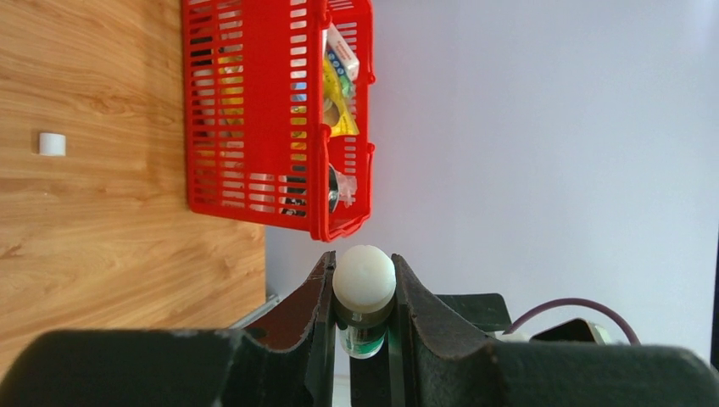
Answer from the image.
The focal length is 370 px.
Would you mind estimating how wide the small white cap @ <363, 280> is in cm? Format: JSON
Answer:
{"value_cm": 1.7}
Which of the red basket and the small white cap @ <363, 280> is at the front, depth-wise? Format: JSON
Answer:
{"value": "small white cap"}
